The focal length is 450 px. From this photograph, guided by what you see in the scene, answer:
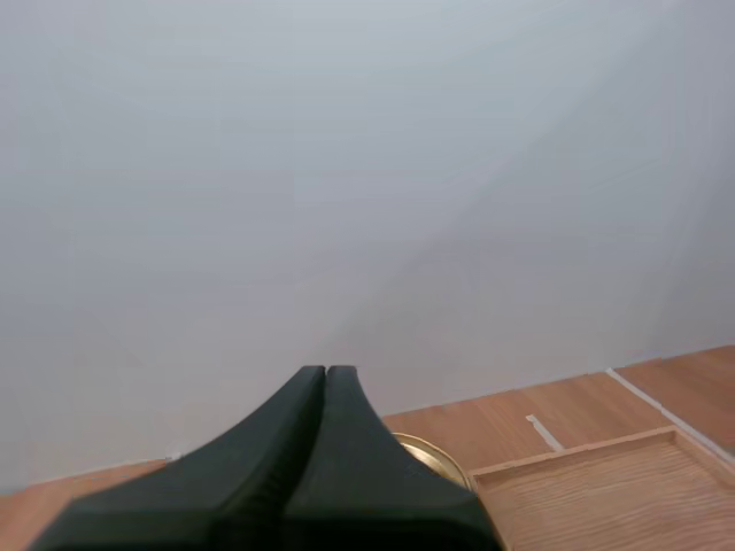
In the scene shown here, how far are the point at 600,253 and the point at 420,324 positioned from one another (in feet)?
0.84

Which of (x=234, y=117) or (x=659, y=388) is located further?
(x=659, y=388)

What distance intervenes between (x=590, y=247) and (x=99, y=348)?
60.3 centimetres

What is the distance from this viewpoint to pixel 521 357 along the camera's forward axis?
618mm

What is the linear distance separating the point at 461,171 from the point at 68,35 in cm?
38.9

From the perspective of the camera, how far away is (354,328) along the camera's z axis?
54.7 cm

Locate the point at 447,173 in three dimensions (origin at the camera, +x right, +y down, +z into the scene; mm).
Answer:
(80, -113, 502)

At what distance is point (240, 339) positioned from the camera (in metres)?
0.52

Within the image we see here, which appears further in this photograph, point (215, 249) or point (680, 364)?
point (680, 364)

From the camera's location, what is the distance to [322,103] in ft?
1.46

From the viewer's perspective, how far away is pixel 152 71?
1.309 ft

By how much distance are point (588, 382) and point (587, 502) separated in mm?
232

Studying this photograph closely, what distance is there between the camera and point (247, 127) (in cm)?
43.7

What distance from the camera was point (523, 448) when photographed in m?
0.52

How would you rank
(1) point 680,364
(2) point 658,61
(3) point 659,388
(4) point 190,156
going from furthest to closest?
(1) point 680,364
(3) point 659,388
(2) point 658,61
(4) point 190,156

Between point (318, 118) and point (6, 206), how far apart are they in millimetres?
304

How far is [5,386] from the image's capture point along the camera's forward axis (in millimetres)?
477

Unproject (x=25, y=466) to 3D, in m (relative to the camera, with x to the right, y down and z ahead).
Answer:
(-0.407, 0.224, 0.515)

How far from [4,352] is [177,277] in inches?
7.68

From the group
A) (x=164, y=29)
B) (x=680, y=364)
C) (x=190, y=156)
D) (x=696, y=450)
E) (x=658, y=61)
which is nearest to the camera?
(x=164, y=29)

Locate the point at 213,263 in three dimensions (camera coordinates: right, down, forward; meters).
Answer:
(-0.175, -0.012, 0.479)

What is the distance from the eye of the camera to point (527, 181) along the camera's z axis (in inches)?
20.79

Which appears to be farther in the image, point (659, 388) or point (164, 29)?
point (659, 388)
